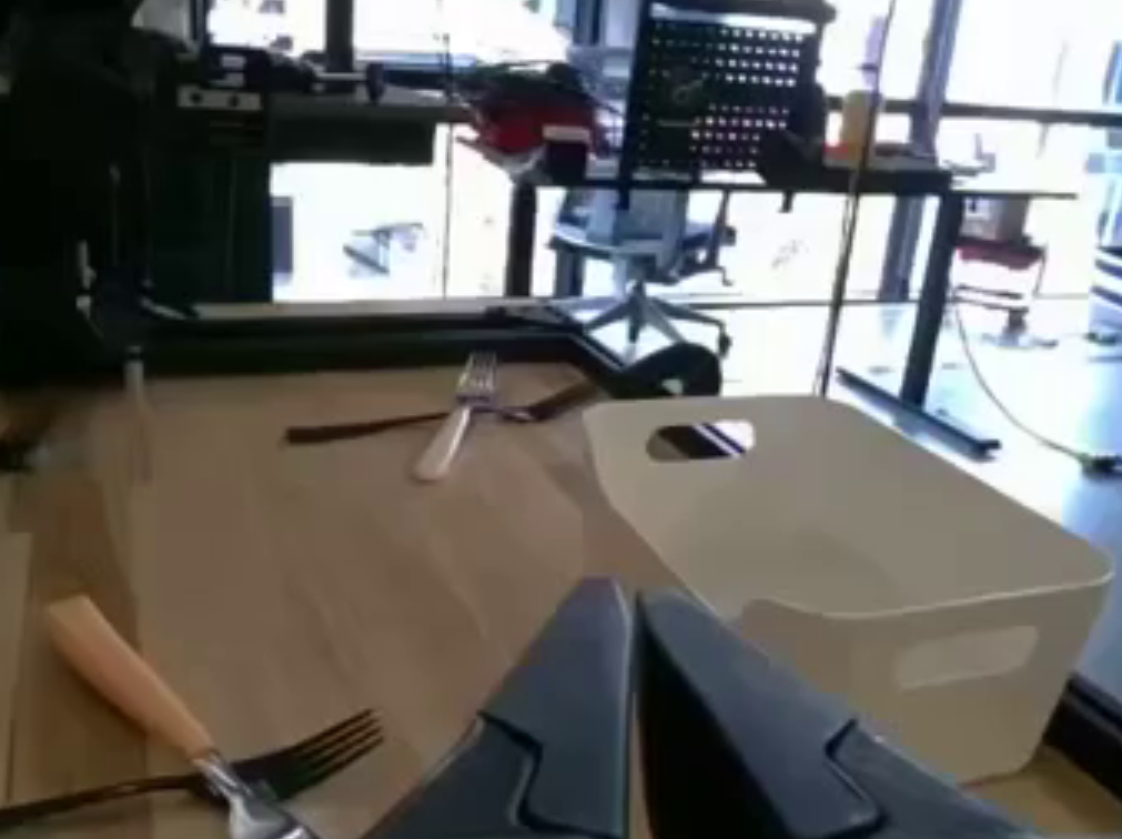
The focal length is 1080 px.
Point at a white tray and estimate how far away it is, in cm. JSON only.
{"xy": [863, 560], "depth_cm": 49.2}
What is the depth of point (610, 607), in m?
0.096
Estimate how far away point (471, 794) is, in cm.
6.3
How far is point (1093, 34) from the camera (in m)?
4.700
